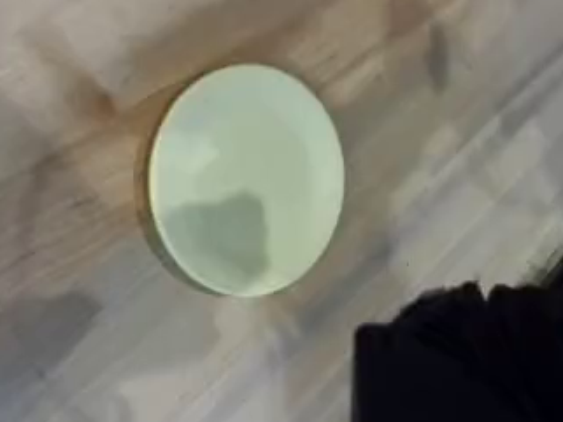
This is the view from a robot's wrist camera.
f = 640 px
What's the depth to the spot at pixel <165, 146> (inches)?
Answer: 11.6
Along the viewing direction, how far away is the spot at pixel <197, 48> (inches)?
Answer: 12.0
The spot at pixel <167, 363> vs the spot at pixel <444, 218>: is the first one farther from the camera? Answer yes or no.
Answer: No
